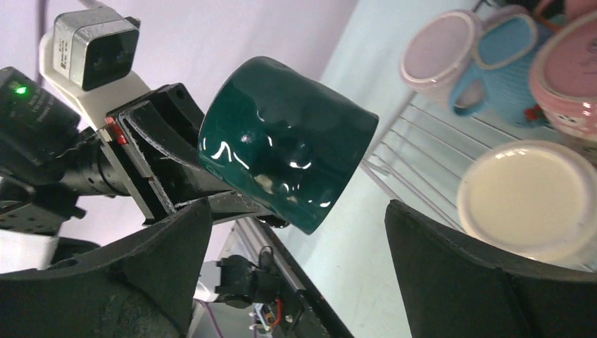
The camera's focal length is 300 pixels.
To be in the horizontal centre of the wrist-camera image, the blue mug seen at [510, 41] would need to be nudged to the left.
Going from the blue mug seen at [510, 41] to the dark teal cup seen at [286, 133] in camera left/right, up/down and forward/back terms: 19.5 centimetres left, 9.5 centimetres down and 11.1 centimetres back.
